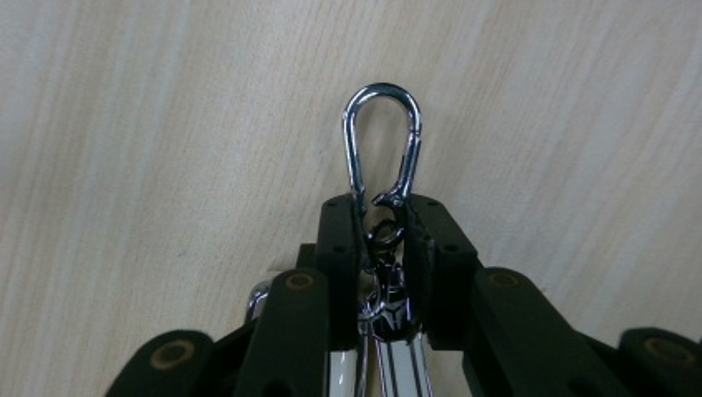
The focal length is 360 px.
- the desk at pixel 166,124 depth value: 0.109 m
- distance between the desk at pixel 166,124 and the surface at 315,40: 0.052 m
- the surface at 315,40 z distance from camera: 0.104 m
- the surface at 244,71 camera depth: 0.106 m
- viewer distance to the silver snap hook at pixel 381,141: 0.106 m
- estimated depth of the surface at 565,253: 0.115 m
